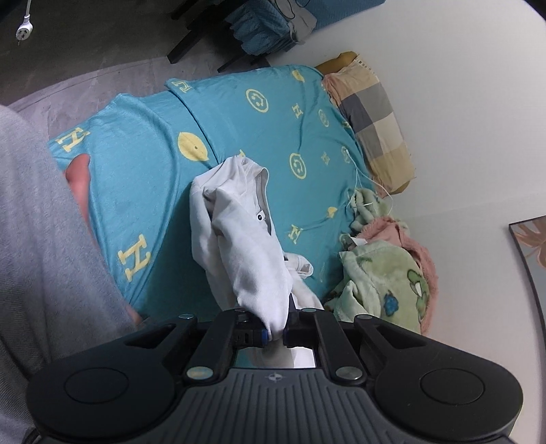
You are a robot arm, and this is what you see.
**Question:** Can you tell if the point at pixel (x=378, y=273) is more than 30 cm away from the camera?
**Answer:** yes

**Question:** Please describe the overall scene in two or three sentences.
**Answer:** A gripper with two black fingers is reaching over a bed covered by a patterned sheet, holding or touching a crumpled piece of clothing. Bunched fabrics and a cushion lie along the side by a plain wall. A grey cloth hangs in the foreground, and part of the floor shows beyond the bed.

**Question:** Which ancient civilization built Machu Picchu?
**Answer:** The Inca

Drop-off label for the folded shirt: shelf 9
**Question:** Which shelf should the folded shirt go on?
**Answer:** Shelf 9

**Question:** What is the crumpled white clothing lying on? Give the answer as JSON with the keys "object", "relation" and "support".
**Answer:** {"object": "crumpled white clothing", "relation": "on", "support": "blue-green bed sheet"}

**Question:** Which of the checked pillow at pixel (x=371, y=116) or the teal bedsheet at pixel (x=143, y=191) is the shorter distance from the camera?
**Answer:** the teal bedsheet

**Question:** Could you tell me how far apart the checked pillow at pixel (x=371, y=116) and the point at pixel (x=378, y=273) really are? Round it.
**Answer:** 80 cm

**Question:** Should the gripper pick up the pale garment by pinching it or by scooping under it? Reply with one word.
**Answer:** Pinching

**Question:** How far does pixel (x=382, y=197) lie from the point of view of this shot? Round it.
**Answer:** 128 cm

